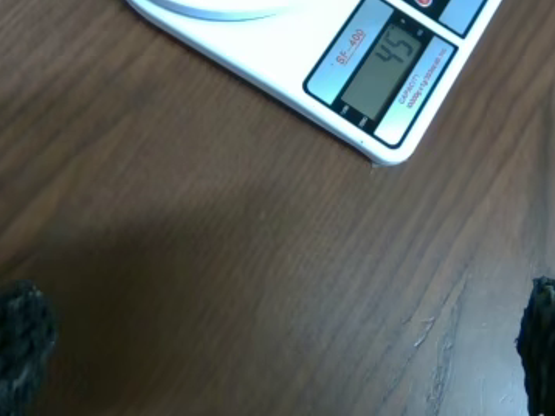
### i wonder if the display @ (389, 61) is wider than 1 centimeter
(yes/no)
Yes.

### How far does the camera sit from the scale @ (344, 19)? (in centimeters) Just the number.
25.4

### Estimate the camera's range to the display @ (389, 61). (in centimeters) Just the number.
25.1

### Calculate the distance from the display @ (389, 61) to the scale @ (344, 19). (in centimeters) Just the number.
3.1

